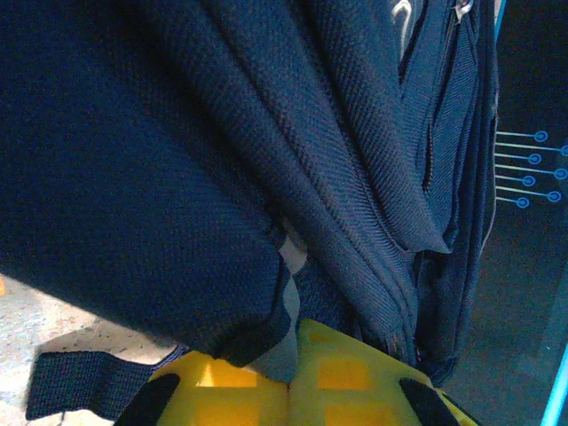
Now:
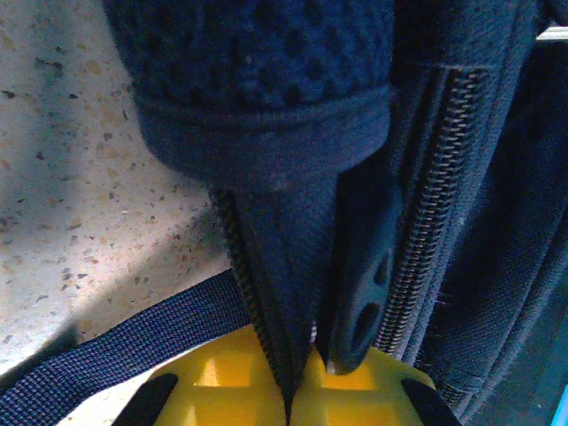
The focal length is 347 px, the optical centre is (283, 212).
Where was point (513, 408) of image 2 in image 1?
[522, 352]
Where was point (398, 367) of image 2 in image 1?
on the gripper
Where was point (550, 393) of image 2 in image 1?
[557, 334]
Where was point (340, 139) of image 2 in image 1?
out of view
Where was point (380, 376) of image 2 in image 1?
on the gripper
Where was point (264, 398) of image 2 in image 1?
on the gripper
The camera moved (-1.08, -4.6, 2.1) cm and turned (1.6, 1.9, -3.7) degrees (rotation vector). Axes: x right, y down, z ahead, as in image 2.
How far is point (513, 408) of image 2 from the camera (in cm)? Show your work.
Match in image 1: (522, 352)
Lens distortion: small
Corrected for the turn = (522, 352) rotated by (-1.6, -1.9, 3.7) degrees = (499, 375)
Disparity in y = 375 - 408 = -33 px
Pixels from centre = 375 - 212 = 163 px
Depth = (focal length × move down - pixels from centre × move ahead) / disparity = (347 × (-4.6) - 163 × 2.1) / (-33) = (-1596.2 - 342.3) / (-33) = -1938.5 / (-33) = 58.7 cm
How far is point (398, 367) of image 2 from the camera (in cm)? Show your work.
Match in image 1: it moves with the camera, so can't triangulate
Estimated depth ≈ 6.6 cm
